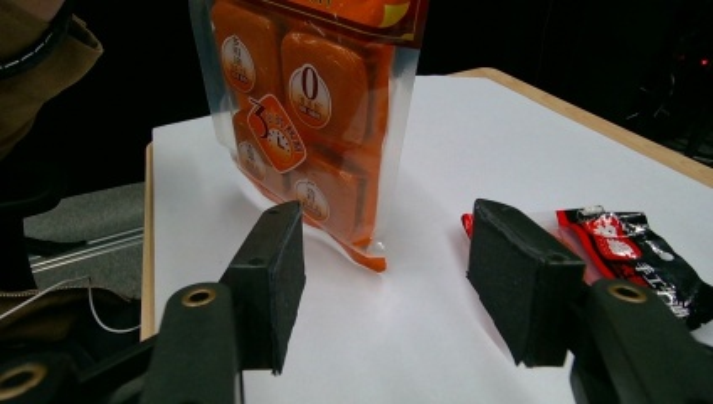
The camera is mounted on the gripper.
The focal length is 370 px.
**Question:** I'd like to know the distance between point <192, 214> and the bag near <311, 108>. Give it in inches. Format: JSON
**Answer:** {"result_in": 8.1}

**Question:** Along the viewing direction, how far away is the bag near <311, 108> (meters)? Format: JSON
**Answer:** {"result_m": 0.215}

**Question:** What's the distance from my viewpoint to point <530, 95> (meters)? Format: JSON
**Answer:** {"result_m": 0.553}

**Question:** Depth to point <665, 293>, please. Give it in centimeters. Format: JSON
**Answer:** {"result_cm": 25.2}

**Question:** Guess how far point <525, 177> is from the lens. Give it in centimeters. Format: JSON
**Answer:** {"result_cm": 38.0}

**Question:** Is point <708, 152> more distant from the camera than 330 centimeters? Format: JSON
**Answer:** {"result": false}

